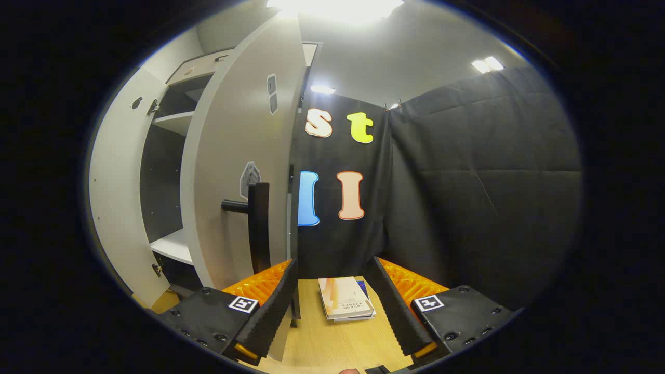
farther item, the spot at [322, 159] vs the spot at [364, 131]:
the spot at [364, 131]
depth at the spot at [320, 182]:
36.1 inches
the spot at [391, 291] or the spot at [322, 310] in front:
the spot at [391, 291]
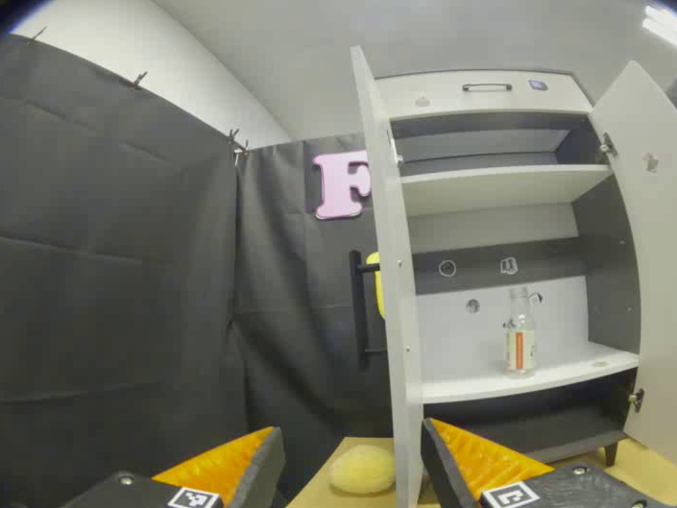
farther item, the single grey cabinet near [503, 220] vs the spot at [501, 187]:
the single grey cabinet near [503, 220]
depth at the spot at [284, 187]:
50.3 inches
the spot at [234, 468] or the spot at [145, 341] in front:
the spot at [234, 468]
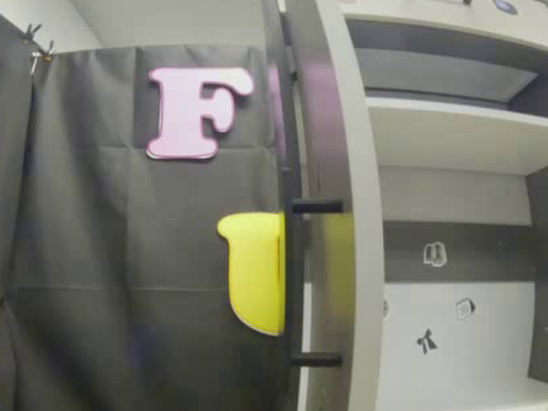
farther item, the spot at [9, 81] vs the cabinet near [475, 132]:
the spot at [9, 81]
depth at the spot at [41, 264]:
36.2 inches
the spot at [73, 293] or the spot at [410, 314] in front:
the spot at [410, 314]
